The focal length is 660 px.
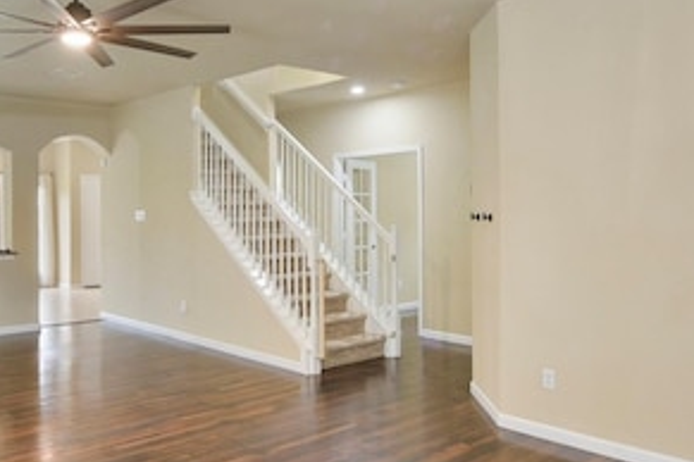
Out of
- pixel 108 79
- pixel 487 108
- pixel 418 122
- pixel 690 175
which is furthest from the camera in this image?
pixel 418 122

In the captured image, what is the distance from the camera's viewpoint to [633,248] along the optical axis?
3.94 m

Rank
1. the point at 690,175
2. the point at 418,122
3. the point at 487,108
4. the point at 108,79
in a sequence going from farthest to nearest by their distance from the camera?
the point at 418,122, the point at 108,79, the point at 487,108, the point at 690,175

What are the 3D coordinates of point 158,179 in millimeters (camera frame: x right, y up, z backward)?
(-2162, 594, -7289)

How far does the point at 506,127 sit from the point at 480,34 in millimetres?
849

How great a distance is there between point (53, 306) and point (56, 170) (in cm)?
359

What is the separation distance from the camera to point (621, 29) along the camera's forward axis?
3.88 metres

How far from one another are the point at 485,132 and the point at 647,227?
1.25 metres

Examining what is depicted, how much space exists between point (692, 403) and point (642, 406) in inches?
9.9

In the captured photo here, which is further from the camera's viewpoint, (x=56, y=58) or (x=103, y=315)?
(x=103, y=315)

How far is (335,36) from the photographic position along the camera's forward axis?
5004mm

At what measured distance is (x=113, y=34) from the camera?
3.71 metres

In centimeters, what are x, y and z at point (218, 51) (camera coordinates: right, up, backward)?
(-107, 148, -524)

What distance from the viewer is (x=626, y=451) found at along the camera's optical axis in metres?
4.03

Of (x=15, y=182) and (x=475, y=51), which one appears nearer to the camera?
(x=475, y=51)

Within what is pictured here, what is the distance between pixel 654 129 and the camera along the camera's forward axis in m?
3.82

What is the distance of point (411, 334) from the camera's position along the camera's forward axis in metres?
7.70

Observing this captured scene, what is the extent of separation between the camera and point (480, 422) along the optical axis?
4.62 m

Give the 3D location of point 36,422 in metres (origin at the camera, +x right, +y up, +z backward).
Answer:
(-2.09, -1.27, -4.32)

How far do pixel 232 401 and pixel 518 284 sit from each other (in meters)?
2.20

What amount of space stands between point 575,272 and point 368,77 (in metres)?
3.29

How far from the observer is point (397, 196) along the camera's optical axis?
8.11m

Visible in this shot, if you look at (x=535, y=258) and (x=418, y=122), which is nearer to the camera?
(x=535, y=258)
